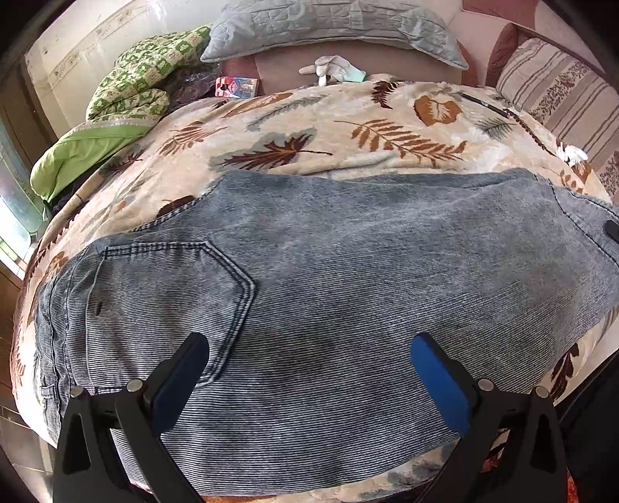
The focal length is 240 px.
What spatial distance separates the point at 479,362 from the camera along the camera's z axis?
0.10 metres

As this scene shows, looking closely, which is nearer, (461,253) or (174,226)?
(461,253)

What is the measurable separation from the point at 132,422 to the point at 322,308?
105 millimetres

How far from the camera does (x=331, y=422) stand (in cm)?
9.8

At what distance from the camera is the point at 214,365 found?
11.3cm

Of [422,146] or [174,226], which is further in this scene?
[422,146]

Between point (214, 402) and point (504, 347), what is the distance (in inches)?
6.56

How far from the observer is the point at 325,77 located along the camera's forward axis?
0.45 m

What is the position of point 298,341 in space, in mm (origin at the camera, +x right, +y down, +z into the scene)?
(-5, 39, 119)

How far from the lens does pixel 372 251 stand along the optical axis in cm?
14.1

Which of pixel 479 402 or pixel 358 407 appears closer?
pixel 479 402

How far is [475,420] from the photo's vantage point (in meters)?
0.05

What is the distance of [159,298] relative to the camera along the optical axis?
13.0 cm

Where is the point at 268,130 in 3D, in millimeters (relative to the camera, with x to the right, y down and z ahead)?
(-61, -209, 319)

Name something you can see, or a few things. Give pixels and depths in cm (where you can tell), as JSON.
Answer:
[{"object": "grey quilted pillow", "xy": [332, 23]}, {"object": "leaf-patterned blanket", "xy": [348, 128], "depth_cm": 29.3}, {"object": "striped pillow", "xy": [560, 89]}, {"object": "white cloth", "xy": [332, 69], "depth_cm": 45.1}, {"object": "green quilt", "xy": [115, 115]}, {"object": "pen", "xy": [484, 104]}]

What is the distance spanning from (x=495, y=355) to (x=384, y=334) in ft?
0.24

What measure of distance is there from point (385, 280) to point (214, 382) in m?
0.11

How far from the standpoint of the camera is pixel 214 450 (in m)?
0.09
